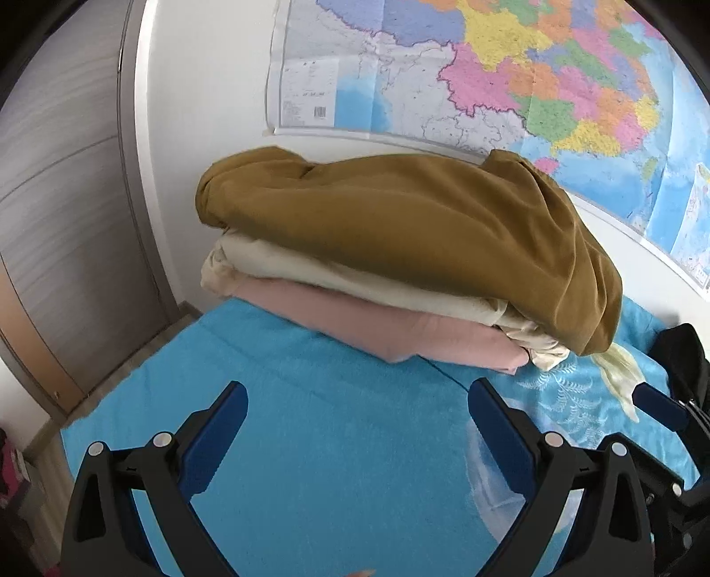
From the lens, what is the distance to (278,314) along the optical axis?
0.258 meters

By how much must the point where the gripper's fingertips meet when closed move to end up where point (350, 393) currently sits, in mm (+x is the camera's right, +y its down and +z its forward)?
(-2, 35, 74)

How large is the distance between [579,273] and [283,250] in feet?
0.850

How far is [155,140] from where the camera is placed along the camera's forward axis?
2.204ft

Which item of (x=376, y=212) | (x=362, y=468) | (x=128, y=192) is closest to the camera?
(x=362, y=468)

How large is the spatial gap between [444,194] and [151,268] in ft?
3.979

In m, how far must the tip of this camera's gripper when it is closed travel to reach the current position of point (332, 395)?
0.080

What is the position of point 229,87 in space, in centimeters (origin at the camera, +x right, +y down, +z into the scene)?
(-28.8, -50.1, 44.5)

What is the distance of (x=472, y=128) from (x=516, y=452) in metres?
0.415

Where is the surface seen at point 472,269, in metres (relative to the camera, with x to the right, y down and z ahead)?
(0.082, -0.023, 0.176)

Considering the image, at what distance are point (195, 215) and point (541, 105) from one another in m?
0.940

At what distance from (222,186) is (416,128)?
29.9 centimetres

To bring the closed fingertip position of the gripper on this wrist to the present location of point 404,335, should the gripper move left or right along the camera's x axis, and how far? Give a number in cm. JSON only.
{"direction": "right", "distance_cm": 4.1}

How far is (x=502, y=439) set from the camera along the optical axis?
7.5cm

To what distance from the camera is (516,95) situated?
0.254 metres

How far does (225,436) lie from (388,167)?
28.4 centimetres

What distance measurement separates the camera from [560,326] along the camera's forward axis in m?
0.162

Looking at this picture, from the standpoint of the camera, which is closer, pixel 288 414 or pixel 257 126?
pixel 288 414

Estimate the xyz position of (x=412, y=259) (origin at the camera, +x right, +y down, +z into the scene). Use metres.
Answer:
(0.041, -0.030, 0.188)

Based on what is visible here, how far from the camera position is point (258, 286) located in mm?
272

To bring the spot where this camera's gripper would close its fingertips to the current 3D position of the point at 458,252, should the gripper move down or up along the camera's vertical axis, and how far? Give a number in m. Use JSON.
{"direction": "up", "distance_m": 0.069}

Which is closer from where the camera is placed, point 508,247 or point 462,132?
point 508,247

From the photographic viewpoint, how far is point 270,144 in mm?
499

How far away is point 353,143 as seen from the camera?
0.422 metres

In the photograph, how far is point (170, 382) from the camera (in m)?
0.189

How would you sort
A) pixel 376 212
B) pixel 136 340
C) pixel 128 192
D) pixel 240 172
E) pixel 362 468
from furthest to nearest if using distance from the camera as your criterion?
pixel 136 340 → pixel 128 192 → pixel 240 172 → pixel 376 212 → pixel 362 468

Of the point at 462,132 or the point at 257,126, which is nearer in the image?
the point at 462,132
